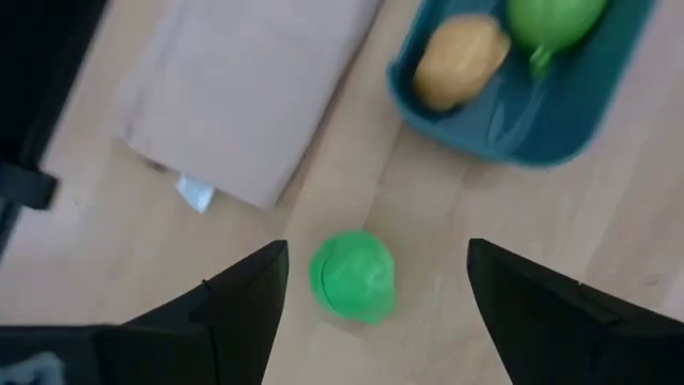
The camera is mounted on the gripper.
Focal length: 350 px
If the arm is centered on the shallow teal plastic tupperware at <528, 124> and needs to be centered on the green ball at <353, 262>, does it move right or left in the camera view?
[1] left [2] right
1
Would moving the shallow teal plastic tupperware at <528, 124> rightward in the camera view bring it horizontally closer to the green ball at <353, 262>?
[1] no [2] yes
1
